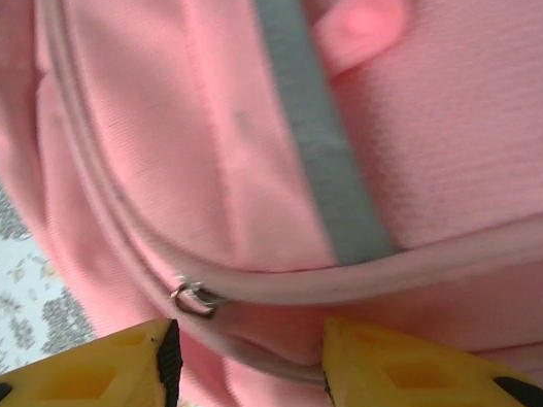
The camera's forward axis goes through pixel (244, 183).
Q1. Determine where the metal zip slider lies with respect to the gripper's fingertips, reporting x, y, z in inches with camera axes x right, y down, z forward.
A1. (-0.5, -0.3, 0.1)

